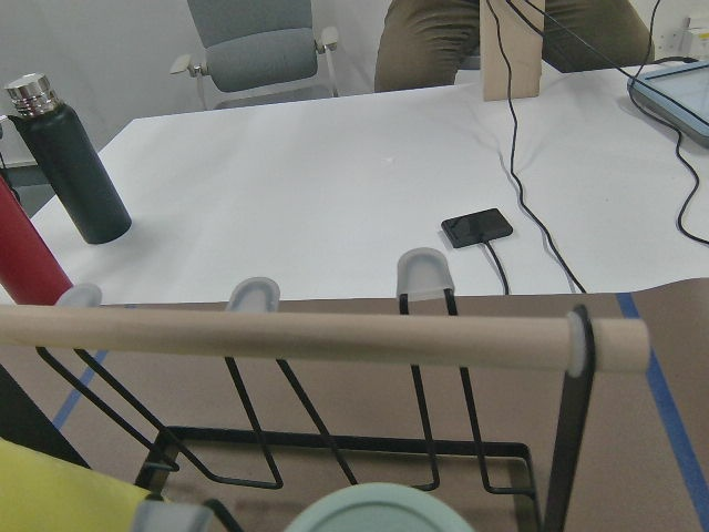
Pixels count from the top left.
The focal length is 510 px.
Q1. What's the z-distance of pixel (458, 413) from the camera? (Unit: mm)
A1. 321 millimeters

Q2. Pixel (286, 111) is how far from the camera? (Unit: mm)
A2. 1014 millimeters

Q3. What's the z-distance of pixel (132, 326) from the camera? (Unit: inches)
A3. 6.4 inches

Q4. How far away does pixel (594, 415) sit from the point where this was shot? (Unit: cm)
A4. 30.6 centimeters

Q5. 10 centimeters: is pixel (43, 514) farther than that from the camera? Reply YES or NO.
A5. YES

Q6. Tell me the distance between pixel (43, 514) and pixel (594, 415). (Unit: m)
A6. 0.281 meters

